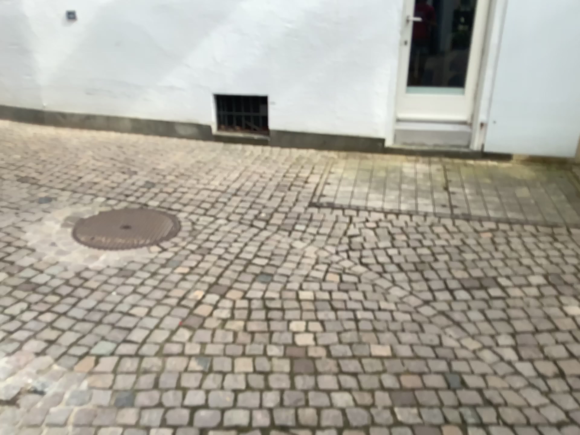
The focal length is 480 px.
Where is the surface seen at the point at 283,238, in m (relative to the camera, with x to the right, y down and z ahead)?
(-0.01, 0.14, 3.32)

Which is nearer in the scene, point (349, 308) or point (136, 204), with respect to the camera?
point (349, 308)

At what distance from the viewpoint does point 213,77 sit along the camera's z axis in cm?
494

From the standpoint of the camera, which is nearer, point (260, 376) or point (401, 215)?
point (260, 376)

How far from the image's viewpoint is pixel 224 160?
15.2 ft

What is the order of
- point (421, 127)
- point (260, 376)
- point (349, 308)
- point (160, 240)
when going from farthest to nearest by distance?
point (421, 127) → point (160, 240) → point (349, 308) → point (260, 376)

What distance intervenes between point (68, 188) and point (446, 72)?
3654 mm

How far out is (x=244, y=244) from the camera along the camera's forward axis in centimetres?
321

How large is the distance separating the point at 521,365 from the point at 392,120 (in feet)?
9.77

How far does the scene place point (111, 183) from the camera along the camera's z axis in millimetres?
4148

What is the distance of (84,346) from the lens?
2.17m

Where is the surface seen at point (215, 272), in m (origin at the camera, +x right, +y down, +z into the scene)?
(-0.42, 0.32, 2.85)

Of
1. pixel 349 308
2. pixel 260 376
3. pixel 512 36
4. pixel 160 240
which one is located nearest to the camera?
pixel 260 376

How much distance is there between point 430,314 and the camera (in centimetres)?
251

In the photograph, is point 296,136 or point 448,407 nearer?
point 448,407

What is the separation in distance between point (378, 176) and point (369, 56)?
1173 mm

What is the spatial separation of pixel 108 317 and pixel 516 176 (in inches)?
139

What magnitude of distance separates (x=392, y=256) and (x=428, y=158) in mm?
1837

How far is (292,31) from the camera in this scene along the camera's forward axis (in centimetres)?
457

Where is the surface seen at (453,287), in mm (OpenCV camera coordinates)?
(964, 402, 2748)

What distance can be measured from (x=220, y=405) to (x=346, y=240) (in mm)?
1670

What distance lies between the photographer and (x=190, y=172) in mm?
4402

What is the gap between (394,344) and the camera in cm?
228
